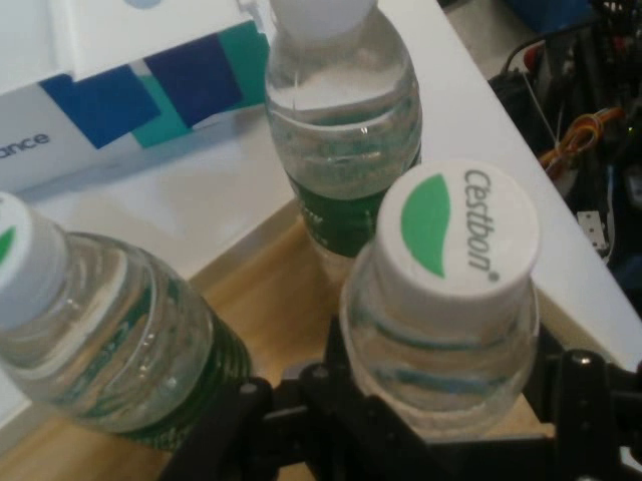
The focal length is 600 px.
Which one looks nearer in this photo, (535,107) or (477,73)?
(477,73)

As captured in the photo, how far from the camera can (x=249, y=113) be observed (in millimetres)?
393

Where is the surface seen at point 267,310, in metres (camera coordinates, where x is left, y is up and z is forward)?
(0.030, -0.039, 0.337)

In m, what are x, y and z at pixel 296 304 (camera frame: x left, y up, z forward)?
(0.014, -0.036, 0.337)

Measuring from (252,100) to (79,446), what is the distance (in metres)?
0.225

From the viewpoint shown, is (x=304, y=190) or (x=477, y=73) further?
(x=477, y=73)

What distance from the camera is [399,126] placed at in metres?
0.205

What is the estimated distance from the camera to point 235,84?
37.4 cm

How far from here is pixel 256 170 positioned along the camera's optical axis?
0.374 metres

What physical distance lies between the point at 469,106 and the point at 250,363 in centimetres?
21.0

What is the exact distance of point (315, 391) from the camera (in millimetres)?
124

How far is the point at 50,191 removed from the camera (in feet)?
1.266

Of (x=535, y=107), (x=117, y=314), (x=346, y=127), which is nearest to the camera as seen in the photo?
(x=117, y=314)

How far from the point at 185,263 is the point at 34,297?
20.5cm

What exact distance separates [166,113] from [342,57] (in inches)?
8.34

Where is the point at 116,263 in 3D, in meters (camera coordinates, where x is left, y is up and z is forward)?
(0.059, -0.007, 0.175)

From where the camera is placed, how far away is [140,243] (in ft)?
1.192

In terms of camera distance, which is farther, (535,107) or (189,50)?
(535,107)

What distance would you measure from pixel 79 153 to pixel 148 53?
0.088 m

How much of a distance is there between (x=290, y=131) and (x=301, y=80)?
0.70 inches

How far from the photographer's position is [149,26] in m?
0.343

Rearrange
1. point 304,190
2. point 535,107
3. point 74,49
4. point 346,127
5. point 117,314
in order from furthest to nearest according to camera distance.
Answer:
point 535,107, point 74,49, point 304,190, point 346,127, point 117,314

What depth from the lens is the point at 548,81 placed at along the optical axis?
666mm
